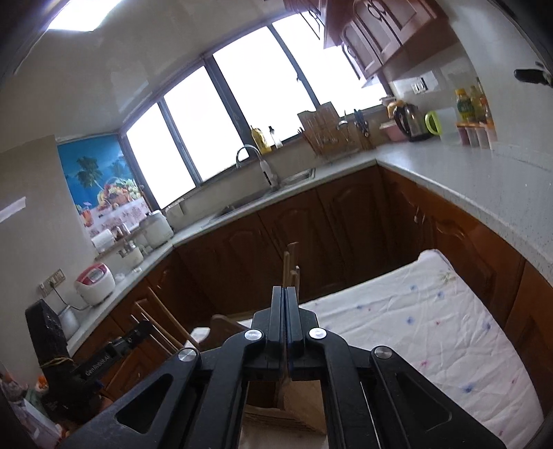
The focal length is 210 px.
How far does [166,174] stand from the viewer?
1961 millimetres

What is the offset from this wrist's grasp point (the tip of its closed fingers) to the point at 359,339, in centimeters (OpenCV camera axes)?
(12.4, 12.6, 16.5)

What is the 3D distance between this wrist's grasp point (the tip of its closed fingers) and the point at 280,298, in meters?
0.025

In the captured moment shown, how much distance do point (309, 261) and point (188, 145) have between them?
5.243ft

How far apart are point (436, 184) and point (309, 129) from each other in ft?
3.627

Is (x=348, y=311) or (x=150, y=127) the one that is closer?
(x=348, y=311)

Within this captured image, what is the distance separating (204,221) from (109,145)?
1558 mm

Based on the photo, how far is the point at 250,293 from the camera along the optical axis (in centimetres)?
147.9

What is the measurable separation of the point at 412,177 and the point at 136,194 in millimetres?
2427

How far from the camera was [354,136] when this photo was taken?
4.177 feet

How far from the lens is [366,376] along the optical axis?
62 mm

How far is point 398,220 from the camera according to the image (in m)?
0.984

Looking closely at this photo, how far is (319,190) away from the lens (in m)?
1.090

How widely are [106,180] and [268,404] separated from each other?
233.5 centimetres

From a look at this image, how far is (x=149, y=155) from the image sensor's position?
1.886m

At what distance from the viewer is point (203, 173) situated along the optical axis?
6.288 feet

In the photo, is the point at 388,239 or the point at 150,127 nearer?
the point at 388,239

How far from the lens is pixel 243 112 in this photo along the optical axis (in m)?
1.615

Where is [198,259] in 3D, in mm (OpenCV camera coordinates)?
(-577, 154, 1406)

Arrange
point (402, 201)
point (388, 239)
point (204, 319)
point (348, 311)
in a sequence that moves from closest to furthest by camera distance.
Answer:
1. point (348, 311)
2. point (402, 201)
3. point (388, 239)
4. point (204, 319)

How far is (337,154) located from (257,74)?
104.0cm

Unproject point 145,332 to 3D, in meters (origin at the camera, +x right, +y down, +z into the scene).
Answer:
(-0.157, 0.110, 0.192)

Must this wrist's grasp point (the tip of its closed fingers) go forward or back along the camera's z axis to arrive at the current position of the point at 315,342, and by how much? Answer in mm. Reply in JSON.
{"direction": "back", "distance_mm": 54}

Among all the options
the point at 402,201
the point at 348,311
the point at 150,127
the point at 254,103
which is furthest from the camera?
the point at 150,127

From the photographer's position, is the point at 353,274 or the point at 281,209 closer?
the point at 281,209

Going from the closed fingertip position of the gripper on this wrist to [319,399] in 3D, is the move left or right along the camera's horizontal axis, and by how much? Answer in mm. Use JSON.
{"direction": "right", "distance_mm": 42}

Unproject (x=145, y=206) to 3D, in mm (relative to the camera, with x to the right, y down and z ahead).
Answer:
(-1503, -347, 2009)
